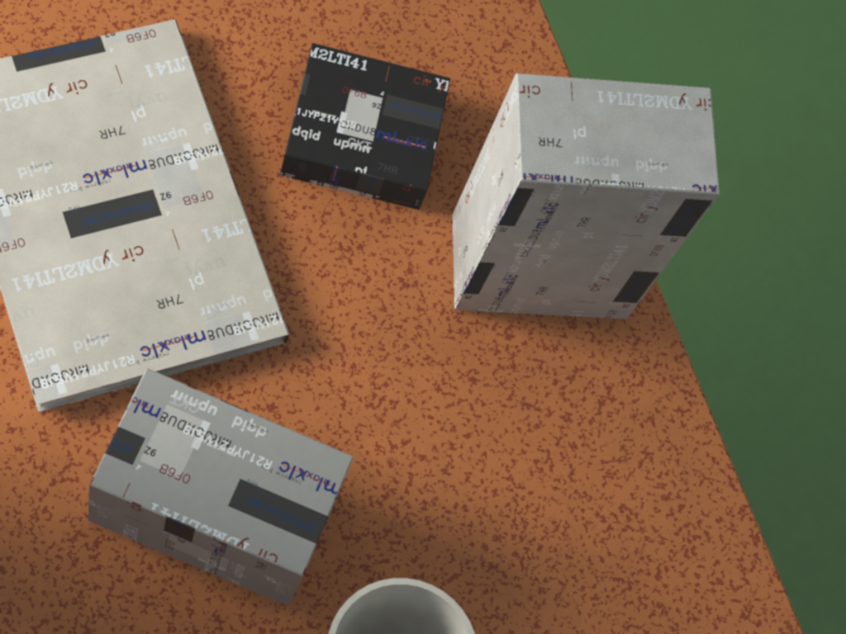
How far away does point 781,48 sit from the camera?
84.59 inches

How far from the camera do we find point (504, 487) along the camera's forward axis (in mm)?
1035

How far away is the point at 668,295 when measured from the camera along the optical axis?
2001 mm

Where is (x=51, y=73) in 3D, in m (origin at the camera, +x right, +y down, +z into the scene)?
(-0.214, -0.141, 1.066)

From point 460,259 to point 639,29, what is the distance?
1.13 metres

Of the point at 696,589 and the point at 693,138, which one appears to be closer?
the point at 693,138

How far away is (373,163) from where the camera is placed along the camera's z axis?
1.06 m

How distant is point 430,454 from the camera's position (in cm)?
103.4

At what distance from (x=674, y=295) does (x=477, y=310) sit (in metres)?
0.96

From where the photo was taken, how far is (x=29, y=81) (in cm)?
106.2

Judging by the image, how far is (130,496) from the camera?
92.5 cm

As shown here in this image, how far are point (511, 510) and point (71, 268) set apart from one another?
279 mm

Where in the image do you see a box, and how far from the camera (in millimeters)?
(366, 126), 1073 millimeters

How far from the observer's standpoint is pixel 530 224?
3.153 ft

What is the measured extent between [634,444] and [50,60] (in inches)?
15.87

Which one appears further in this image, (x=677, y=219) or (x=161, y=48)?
(x=161, y=48)

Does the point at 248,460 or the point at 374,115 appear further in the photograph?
the point at 374,115

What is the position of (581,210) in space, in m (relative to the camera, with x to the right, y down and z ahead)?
(0.081, -0.054, 0.947)
